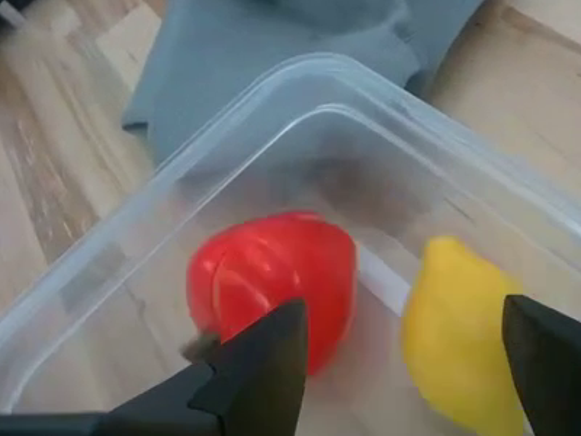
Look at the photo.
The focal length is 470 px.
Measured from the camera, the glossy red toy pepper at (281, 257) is six inches away.
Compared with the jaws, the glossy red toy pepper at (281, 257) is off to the left.
